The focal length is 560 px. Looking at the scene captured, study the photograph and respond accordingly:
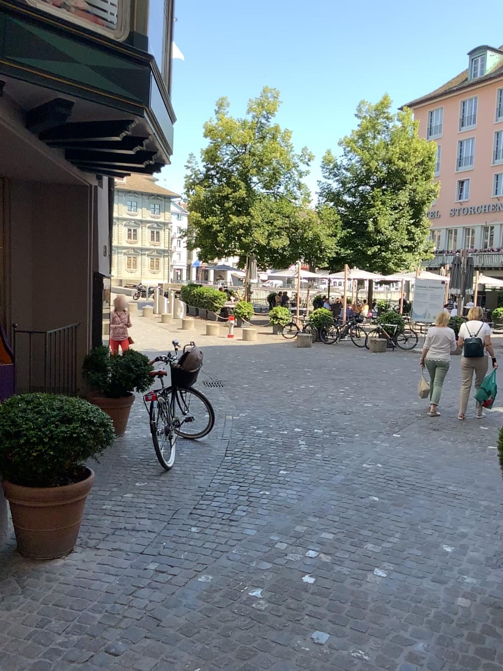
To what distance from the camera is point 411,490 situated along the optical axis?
4.98 m

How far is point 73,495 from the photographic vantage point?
3451mm

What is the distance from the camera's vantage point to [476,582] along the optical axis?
338cm

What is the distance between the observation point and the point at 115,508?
434 cm

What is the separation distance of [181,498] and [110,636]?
194 centimetres

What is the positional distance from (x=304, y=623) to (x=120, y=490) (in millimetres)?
2337

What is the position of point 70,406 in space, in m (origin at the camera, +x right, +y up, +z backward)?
(-1.17, -0.47, -3.59)

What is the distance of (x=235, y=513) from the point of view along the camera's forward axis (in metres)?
4.34

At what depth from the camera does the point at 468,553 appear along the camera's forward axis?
149 inches

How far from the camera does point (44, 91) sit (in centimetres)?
388

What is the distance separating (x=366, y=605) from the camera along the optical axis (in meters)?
3.08

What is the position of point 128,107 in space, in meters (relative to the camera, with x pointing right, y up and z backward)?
(-0.96, 1.75, -4.32)

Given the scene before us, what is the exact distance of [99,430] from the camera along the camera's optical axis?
11.8 feet

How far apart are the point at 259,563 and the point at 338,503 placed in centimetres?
127

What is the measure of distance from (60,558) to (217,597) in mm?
1079

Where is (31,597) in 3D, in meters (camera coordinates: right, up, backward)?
(-1.21, -1.44, -3.05)
